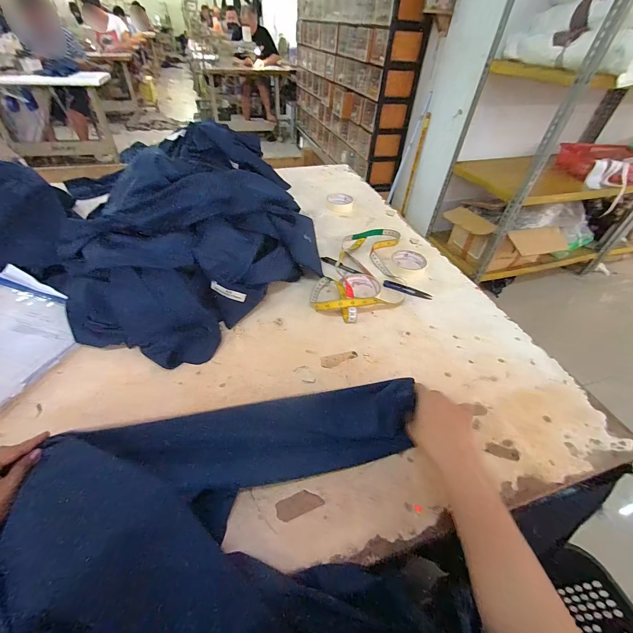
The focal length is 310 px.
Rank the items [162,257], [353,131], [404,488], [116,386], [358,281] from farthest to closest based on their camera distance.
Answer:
[353,131], [358,281], [162,257], [116,386], [404,488]

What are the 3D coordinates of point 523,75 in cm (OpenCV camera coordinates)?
(85.2, -98.9, 126.1)

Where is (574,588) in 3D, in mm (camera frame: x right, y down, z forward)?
(590, 621, 701)

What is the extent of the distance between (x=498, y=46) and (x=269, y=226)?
1.550m

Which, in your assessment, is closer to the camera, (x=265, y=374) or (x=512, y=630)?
(x=512, y=630)

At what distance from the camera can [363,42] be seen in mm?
1949

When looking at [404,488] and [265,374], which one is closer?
[404,488]

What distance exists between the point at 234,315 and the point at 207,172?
0.296 meters

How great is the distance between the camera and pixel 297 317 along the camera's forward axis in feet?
1.991

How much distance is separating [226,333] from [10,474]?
31.5cm

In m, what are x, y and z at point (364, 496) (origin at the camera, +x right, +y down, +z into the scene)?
(0.060, 0.224, 0.381)

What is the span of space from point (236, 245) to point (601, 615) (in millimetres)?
1087

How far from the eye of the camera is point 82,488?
1.076 ft

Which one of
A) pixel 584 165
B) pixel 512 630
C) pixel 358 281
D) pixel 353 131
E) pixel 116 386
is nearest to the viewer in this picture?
pixel 512 630

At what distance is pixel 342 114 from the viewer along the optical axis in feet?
7.554

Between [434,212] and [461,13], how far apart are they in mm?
931

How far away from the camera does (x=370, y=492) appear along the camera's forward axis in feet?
1.263

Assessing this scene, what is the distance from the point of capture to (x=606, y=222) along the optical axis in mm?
1828

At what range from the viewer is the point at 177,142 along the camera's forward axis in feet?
3.171

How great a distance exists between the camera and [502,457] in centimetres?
41.9

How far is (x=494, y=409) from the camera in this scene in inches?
18.67

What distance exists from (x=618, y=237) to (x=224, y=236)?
239.1 cm
